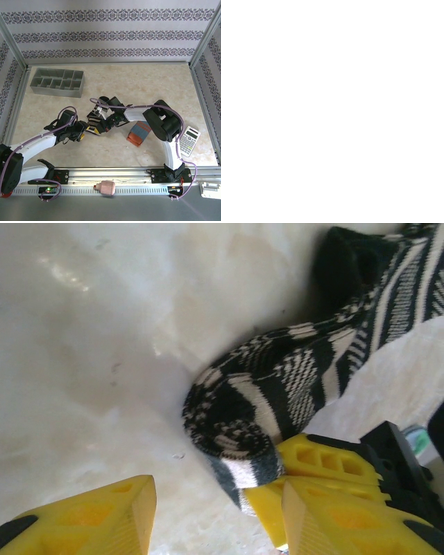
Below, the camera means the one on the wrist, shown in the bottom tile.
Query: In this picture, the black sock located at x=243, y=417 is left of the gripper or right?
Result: For the black sock located at x=243, y=417, it's right.
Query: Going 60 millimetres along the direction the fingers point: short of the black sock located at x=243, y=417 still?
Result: no
